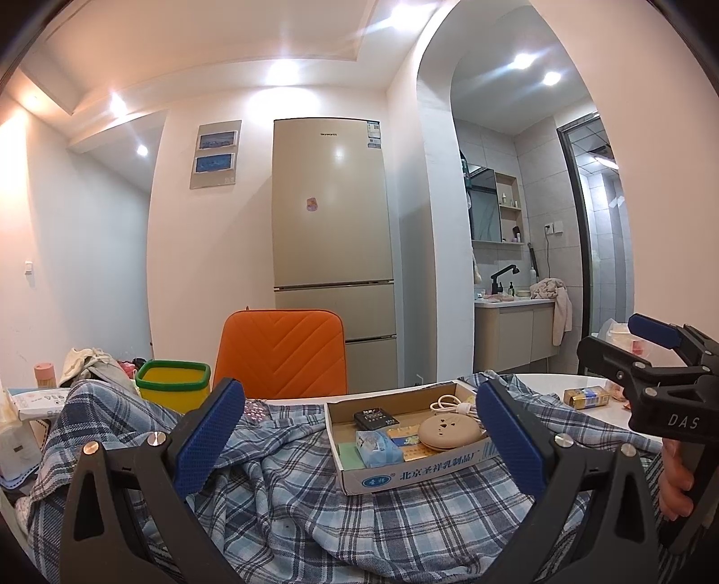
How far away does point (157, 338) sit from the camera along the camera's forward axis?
144.4cm

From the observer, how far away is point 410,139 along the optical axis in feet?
4.786

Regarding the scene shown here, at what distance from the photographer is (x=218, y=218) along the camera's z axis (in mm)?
1508

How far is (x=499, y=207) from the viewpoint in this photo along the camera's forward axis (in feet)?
6.236

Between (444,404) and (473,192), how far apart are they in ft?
6.270

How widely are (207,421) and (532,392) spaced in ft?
1.831

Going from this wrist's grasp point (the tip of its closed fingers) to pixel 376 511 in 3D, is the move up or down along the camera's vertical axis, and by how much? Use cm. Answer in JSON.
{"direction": "down", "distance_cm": 18.3}

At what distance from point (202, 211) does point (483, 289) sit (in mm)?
2007

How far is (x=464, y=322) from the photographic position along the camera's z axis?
1.403 metres

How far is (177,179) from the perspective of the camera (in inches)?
56.16

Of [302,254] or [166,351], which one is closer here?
[302,254]

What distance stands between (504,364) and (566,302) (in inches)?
26.08

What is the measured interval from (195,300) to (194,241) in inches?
14.60

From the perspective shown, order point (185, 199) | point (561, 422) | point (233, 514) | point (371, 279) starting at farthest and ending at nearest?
point (185, 199), point (371, 279), point (561, 422), point (233, 514)

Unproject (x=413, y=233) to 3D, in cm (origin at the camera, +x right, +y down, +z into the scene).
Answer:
(32.4, -39.2, 157.8)

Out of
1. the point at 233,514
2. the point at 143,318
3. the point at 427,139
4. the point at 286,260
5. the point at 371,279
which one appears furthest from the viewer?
the point at 143,318

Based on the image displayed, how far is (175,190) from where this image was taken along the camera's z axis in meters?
1.430

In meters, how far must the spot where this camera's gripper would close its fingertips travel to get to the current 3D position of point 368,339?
1.096

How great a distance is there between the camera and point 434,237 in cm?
135.1

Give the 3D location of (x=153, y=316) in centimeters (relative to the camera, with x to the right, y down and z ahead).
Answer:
(-132.6, 11.1, 143.4)

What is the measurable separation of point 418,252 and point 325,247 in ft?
2.009

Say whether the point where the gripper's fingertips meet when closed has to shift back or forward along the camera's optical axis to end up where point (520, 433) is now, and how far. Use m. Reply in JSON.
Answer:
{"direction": "back", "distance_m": 0.059}

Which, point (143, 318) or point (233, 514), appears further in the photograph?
point (143, 318)

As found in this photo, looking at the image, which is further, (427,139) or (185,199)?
(185,199)

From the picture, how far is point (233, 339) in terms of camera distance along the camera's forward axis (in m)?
0.664

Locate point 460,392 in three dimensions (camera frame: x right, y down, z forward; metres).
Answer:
(0.182, 0.165, 0.448)

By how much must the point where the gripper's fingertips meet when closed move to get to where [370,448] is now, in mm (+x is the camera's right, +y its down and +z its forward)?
(15, 139, 158)
